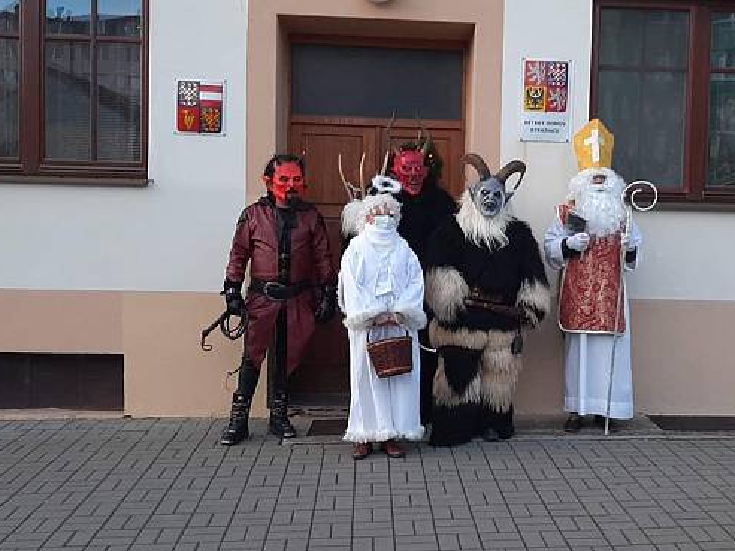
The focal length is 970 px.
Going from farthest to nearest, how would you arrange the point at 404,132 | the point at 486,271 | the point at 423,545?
1. the point at 404,132
2. the point at 486,271
3. the point at 423,545

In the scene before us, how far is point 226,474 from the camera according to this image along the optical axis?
19.5 ft

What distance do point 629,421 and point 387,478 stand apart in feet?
7.55

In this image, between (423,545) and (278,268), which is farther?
(278,268)

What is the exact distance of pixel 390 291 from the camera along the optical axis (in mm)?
6064

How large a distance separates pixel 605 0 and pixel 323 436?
392 centimetres

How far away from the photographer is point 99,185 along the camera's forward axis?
725 centimetres

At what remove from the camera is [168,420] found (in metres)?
7.30

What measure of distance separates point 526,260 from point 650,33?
7.56ft

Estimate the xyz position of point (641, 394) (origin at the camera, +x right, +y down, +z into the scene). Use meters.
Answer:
(2.12, 0.92, 7.32)

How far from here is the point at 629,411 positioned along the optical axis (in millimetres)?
6818

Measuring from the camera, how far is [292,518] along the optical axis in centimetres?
513

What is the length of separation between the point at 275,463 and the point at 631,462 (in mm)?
2270

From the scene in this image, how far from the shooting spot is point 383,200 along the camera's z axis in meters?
6.14

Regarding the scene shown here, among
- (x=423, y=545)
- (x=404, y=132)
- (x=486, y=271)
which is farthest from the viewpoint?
(x=404, y=132)

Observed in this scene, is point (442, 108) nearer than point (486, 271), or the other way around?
point (486, 271)

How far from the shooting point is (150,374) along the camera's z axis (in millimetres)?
7315

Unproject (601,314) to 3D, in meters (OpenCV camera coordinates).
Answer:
(1.64, 0.27, 6.68)

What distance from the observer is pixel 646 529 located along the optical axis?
16.0ft

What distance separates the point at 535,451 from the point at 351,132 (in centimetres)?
290

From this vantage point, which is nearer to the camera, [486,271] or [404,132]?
[486,271]

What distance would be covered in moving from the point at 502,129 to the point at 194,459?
321 cm

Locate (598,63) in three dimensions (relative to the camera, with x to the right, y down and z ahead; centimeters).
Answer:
(178, -164, 735)
